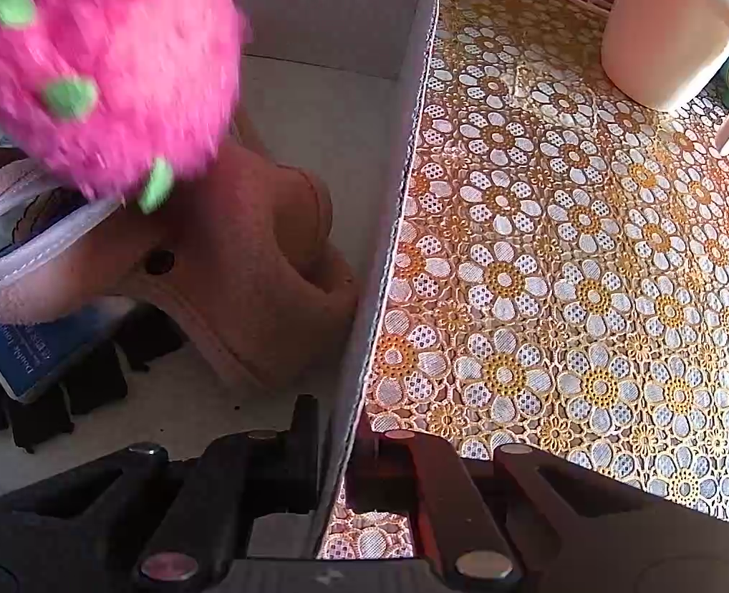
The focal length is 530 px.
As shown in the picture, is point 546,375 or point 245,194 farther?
point 546,375

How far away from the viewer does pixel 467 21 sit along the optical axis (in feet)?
1.092

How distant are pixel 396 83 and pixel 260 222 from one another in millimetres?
167

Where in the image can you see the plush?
[97, 67]

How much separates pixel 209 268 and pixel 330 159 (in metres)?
0.114

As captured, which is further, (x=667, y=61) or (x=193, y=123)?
(x=667, y=61)

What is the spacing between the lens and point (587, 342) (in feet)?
0.762

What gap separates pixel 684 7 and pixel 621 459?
0.257 metres

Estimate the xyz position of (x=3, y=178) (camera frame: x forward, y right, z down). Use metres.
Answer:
(0.146, -0.119, -0.039)

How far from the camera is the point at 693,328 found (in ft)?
0.802

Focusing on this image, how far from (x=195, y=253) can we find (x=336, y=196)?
0.320 feet

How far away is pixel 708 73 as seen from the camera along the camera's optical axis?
0.279m

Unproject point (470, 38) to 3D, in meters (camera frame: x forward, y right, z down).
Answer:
(0.323, 0.073, -0.170)

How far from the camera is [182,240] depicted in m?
0.163

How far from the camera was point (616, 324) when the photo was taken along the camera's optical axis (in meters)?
0.239

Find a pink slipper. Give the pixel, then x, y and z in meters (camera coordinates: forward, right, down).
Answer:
[219,260], at (0.159, -0.044, -0.011)

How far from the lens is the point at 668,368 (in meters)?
0.232

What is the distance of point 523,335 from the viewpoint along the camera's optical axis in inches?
9.05

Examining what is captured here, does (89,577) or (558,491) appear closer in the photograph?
(89,577)

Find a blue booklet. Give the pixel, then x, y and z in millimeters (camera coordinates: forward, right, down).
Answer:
(40, 348), at (163, -113, 19)
